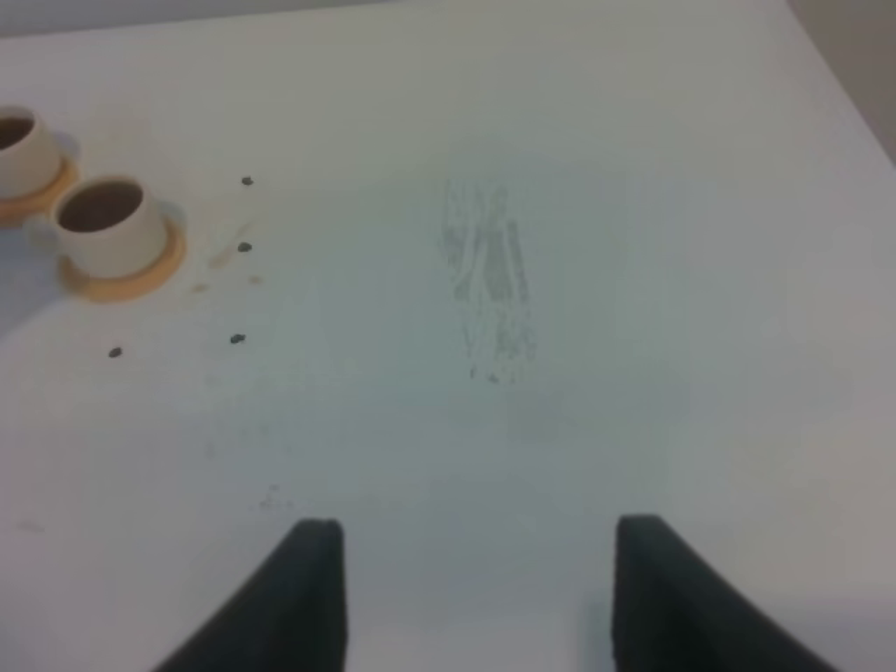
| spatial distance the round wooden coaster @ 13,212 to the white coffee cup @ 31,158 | 1.4 inches |
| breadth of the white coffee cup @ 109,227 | 2.2 inches |
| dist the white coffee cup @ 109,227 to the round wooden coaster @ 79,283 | 2.1 inches |
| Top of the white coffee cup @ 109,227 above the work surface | 1.8 inches |
